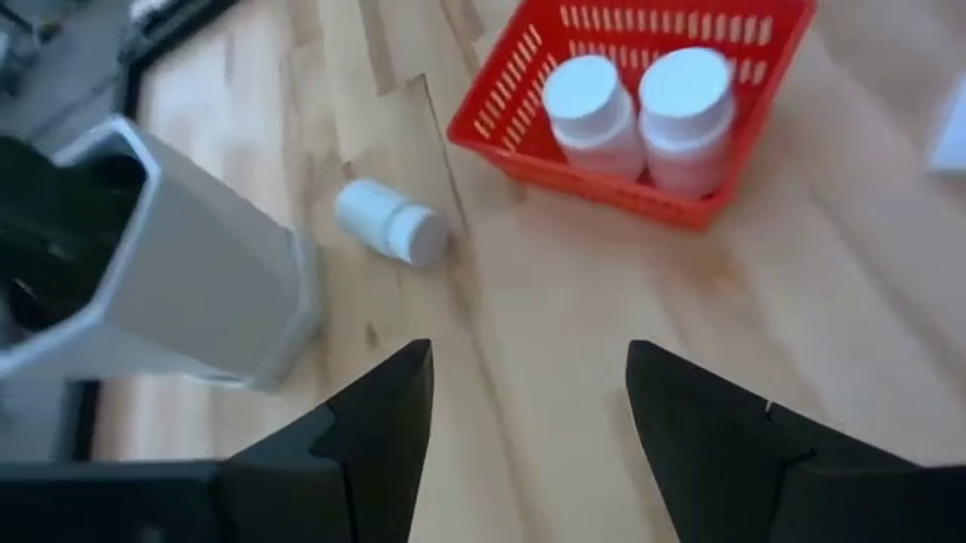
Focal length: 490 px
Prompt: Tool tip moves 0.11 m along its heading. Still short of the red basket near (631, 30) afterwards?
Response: Yep.

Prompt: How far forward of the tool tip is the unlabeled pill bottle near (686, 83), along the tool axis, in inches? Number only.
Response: 4.9

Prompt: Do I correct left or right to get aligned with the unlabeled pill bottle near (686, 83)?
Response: right

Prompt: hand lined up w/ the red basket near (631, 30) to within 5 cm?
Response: Nope.

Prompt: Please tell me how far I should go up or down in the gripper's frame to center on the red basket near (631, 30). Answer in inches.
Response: up: 3.6

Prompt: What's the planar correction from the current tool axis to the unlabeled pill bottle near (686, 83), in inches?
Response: right: 2.9, then up: 2.4

